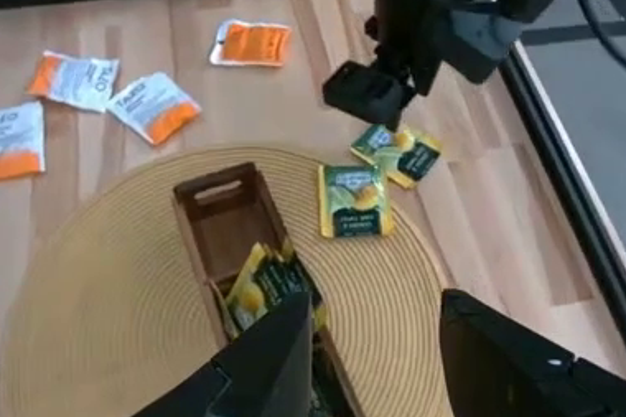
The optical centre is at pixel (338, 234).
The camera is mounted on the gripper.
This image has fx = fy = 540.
Query: What is the position of the yellow tea packet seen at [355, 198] relative to the gripper's fingertip point, as x, y, z in cm with camera axes x right, y down, z forward?
Result: 0.9, -4.6, 39.3
